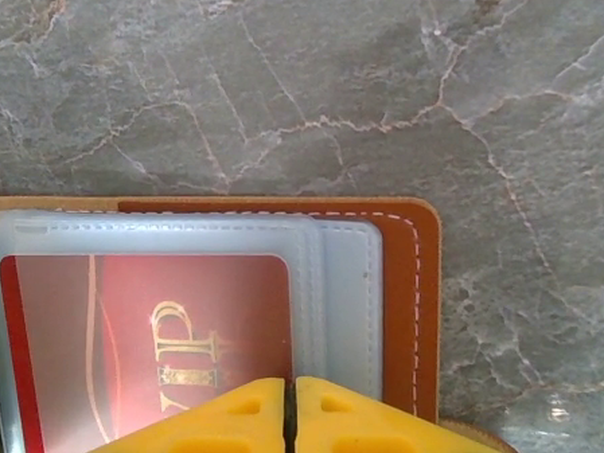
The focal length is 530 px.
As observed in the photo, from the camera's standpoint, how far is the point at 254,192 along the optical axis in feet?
0.31

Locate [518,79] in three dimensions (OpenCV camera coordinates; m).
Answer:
(0.034, -0.023, 0.082)

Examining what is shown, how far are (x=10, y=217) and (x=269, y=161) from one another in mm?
49

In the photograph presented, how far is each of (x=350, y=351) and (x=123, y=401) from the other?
4.4 centimetres

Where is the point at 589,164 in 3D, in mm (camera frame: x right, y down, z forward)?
(45, -10, 83)

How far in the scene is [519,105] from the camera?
0.271 feet

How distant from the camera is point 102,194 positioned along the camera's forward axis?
0.333 ft

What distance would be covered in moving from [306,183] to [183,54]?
1.24 inches

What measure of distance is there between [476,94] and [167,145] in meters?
0.06

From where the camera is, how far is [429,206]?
0.09 meters

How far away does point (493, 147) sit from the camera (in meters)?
0.09

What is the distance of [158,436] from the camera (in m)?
0.07

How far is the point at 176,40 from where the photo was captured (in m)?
0.09

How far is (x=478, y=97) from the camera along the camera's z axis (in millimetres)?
84

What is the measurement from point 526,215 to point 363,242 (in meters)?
0.03

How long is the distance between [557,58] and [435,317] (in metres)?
0.05

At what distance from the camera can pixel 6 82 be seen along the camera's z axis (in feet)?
0.33

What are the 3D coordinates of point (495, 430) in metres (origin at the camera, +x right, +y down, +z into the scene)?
(0.035, 0.037, 0.097)
